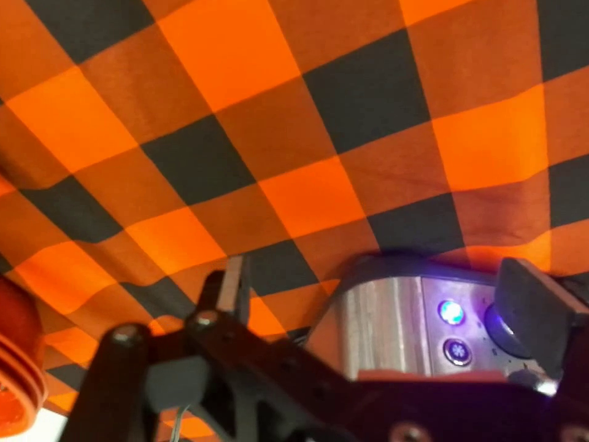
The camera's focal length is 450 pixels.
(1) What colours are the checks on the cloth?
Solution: Orange and black
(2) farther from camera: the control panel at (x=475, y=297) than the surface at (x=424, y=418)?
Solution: Yes
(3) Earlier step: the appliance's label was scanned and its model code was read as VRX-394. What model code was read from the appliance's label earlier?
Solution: VRX-394
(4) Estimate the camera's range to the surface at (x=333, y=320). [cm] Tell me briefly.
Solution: Depth: 21.9cm.
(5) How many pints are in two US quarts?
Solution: Four pints
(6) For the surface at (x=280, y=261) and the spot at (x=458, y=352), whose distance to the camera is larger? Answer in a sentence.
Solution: I think the surface at (x=280, y=261).
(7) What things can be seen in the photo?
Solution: A checked cloth, a silver appliance with buttons and a knob, stacked orange dishes, and a dark gripper
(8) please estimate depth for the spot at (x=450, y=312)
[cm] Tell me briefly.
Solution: 19.5cm, roughly.
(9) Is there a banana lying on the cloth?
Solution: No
